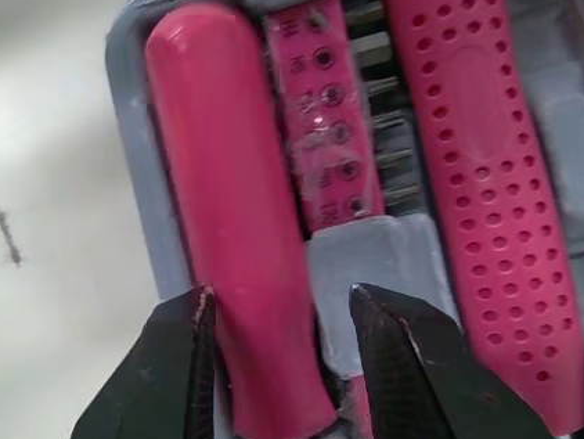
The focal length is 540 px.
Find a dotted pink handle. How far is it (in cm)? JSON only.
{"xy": [491, 176], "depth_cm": 11.1}
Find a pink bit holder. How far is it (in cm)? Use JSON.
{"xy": [324, 121], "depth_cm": 11.3}
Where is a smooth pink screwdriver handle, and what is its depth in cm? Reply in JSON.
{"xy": [229, 216], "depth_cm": 10.7}
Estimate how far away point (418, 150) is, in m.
0.119
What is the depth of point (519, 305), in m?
0.112
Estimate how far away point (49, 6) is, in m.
0.142
